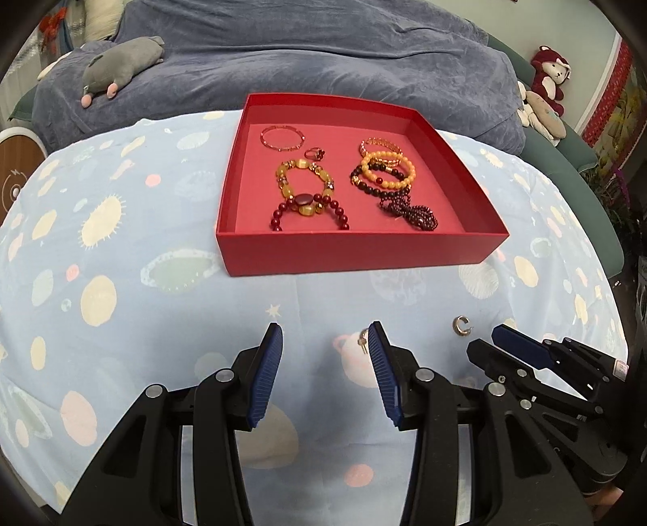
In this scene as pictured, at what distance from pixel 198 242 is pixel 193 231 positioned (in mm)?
14

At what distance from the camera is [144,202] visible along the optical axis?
20.0 cm

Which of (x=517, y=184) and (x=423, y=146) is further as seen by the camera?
(x=517, y=184)

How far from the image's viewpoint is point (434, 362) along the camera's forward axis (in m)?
0.16

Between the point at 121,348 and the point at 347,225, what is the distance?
208 mm

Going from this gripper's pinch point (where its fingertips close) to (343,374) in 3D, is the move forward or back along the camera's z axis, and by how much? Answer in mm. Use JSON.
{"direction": "forward", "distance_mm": 21}

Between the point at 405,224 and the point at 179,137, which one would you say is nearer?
the point at 405,224

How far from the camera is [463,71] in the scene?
0.80 metres

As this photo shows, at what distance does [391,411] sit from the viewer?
7.2cm

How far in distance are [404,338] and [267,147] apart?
25.0cm

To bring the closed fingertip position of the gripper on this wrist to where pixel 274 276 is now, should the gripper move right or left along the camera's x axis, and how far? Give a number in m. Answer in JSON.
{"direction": "left", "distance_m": 0.036}

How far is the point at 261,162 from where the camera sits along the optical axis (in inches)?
9.85

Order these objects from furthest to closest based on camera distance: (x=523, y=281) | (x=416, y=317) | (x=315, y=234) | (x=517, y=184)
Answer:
1. (x=517, y=184)
2. (x=523, y=281)
3. (x=416, y=317)
4. (x=315, y=234)

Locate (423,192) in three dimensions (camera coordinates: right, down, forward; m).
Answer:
(0.115, -0.082, 0.266)

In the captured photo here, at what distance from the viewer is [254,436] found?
12.1 centimetres

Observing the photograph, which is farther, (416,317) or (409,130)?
(409,130)

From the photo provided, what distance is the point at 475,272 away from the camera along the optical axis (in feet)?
0.71

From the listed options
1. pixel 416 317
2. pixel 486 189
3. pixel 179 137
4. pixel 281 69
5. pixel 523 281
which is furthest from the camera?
pixel 281 69

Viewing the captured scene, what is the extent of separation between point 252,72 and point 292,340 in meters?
0.81

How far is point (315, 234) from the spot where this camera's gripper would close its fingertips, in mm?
54

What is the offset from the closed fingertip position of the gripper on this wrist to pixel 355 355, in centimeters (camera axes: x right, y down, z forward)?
(2.1, 2.8, 2.9)

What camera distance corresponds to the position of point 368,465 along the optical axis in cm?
11.8

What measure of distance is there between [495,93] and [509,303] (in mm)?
1258

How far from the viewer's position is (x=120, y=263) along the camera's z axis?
0.16 metres

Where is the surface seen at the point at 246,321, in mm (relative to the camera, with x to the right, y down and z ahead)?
(-53, 40, 161)

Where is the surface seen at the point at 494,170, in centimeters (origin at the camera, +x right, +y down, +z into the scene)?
(31.6, -17.0, 35.9)

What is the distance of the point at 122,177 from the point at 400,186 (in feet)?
1.08
